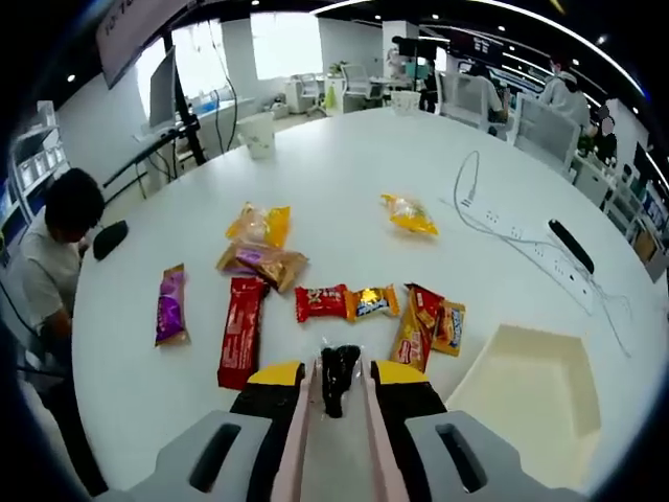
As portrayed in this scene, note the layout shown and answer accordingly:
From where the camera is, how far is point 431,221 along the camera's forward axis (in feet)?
0.711

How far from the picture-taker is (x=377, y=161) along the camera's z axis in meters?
0.349

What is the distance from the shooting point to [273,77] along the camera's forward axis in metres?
3.316

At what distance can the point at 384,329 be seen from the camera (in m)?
0.162

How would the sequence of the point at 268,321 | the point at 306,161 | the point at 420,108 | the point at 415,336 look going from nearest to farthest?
the point at 415,336, the point at 268,321, the point at 306,161, the point at 420,108

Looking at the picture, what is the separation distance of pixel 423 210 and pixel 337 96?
12.404ft

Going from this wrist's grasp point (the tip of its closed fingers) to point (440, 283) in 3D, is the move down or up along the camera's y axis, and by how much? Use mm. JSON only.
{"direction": "up", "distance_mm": 33}

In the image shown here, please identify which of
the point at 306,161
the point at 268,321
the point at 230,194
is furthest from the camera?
the point at 306,161

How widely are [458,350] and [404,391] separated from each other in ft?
0.329

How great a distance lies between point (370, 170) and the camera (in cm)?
32.5

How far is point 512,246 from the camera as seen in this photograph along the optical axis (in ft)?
0.700

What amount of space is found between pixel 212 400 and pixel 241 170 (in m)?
0.366

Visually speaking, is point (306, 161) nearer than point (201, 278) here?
No

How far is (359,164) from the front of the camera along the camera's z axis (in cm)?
34.1

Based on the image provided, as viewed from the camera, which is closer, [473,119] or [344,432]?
[344,432]

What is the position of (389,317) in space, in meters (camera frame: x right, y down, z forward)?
(0.040, 0.046, 0.168)

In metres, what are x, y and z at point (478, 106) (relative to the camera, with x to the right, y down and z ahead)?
(1.026, -1.125, 1.085)

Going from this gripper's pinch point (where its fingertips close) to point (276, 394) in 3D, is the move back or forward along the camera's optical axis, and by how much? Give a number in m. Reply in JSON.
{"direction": "back", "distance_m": 0.057}

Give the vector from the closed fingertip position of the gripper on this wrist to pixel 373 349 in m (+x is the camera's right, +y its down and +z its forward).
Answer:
(0.015, 0.011, 0.024)

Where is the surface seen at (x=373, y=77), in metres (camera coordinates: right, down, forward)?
(0.552, -2.843, 2.572)

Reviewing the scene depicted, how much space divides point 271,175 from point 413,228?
245mm

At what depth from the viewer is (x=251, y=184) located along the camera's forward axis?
0.317m

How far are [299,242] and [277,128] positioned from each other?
3.701m

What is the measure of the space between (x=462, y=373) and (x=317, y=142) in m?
0.466

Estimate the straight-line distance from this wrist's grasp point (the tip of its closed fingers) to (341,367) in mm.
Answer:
19

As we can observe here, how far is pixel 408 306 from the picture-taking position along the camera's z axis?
16.4 centimetres

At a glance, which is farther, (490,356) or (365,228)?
(365,228)
